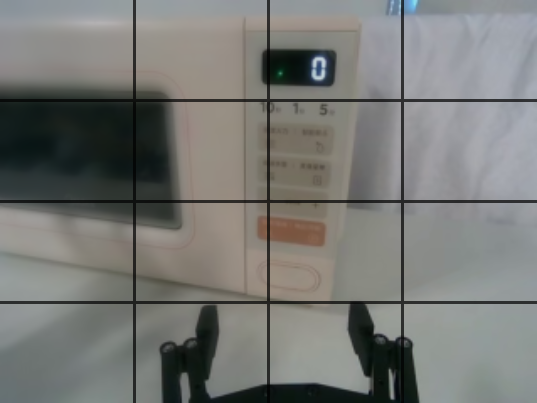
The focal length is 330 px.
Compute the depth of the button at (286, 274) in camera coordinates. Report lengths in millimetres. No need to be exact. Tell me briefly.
Its depth is about 301 mm.
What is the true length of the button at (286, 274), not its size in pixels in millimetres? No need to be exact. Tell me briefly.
It measures roughly 57 mm.
